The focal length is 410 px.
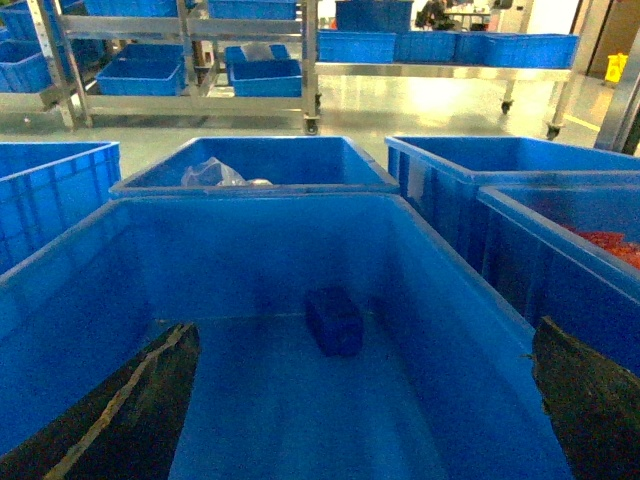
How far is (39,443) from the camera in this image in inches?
2.48

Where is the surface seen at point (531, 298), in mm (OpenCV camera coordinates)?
(194, 47, 389)

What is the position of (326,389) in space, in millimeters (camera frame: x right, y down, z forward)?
(-3, 137, 395)

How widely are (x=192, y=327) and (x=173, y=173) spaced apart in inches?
25.16

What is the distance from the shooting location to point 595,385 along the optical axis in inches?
3.11

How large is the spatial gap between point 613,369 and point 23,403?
0.328 metres

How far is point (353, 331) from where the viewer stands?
16.64 inches

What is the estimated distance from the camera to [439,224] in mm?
640

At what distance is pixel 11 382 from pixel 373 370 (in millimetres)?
296

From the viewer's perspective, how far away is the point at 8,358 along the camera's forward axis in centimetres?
25.3

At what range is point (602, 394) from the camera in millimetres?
77

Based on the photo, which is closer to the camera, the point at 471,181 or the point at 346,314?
the point at 346,314

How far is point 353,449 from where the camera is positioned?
33.4 cm

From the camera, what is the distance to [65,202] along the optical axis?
0.665 meters

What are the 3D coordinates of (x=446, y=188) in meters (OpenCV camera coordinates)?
(0.171, -0.090, 0.594)

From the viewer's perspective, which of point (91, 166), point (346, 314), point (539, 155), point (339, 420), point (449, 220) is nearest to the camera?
point (339, 420)

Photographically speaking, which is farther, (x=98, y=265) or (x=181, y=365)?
(x=98, y=265)

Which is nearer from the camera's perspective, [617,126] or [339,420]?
[339,420]

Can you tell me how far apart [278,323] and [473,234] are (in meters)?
0.275

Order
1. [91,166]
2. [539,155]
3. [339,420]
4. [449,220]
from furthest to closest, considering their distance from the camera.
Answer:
[539,155] → [91,166] → [449,220] → [339,420]

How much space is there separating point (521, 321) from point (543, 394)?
0.131 meters

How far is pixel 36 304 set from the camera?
0.930 ft
